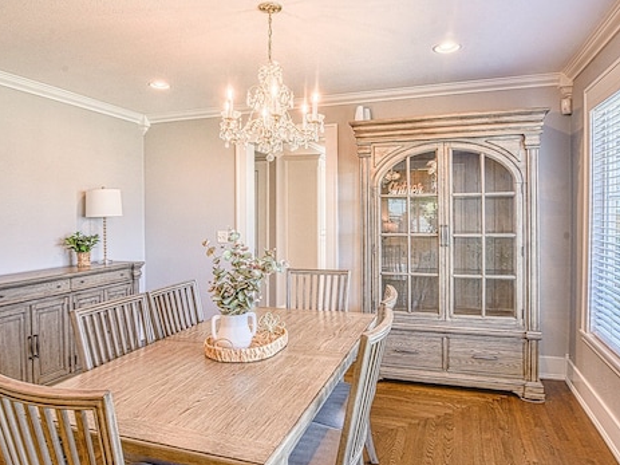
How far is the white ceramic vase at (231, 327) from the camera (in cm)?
200.6
